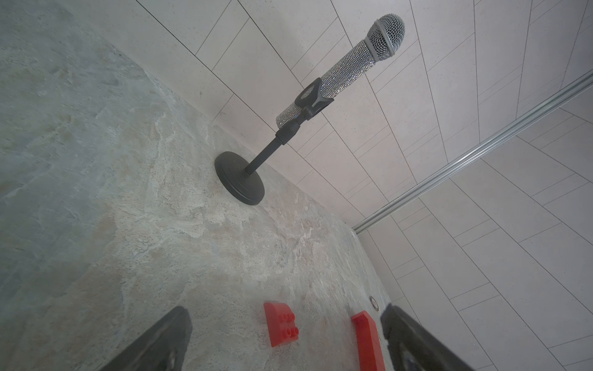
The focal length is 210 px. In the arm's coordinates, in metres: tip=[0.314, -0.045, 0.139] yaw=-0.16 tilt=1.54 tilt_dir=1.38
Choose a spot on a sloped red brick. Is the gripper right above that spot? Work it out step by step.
Sloped red brick: pixel (282, 324)
Spot straight below the gripper: below the picture
Error right in the picture ~ 0.102 m
Error up in the picture ~ 0.082 m
Picture right, in the arm's axes = (cos(yaw), sin(yaw)) = (cos(-0.16), sin(-0.16)) = (0.987, -0.159)
Picture up, in the arm's axes = (-sin(yaw), cos(yaw)) = (0.159, 0.987)
Move = error right * picture right + error up * picture up = 0.102 * (0.987, -0.159) + 0.082 * (0.159, 0.987) = (0.114, 0.065) m
New position = tip + move = (0.314, -0.045) + (0.114, 0.065) = (0.428, 0.020) m
Length of the move = sqrt(0.114**2 + 0.065**2) = 0.131 m
Lined up (within 0.02 m)? 0.131 >= 0.02, so no
